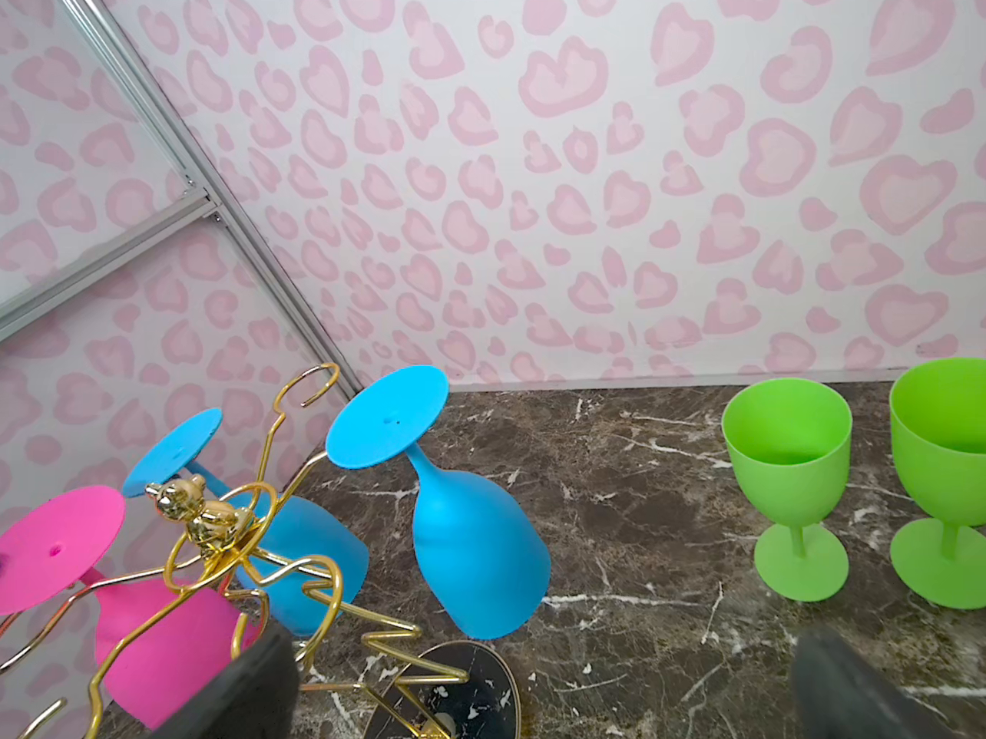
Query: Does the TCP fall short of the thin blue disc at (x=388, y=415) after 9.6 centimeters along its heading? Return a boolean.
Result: True
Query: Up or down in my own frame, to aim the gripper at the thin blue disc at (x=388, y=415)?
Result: You'd move down.
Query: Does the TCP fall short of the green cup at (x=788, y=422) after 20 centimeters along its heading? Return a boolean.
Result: True
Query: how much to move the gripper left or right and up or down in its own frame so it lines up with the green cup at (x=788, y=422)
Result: Move the gripper 19.9 centimeters right and 13.3 centimeters down.
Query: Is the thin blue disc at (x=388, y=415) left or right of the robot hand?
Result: Should be left.
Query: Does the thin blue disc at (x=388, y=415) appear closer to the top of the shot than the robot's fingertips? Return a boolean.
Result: True.
